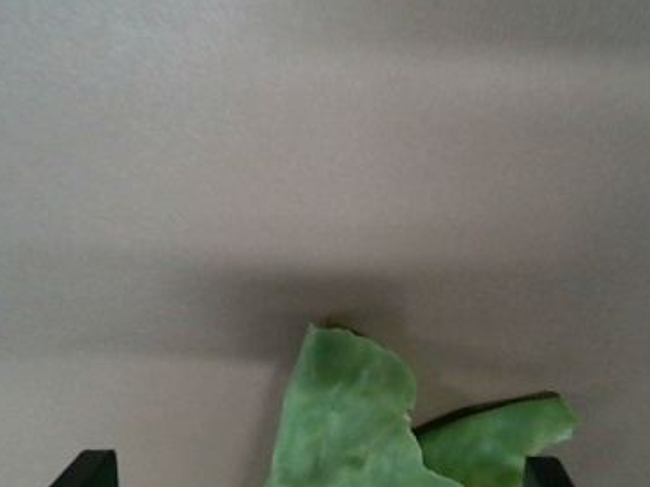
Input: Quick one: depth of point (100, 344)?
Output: 22.4 cm.
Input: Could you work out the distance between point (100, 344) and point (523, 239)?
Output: 13.6 cm.
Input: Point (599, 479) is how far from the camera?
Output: 22.4 cm.
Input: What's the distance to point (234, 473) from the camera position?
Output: 23.9 cm.
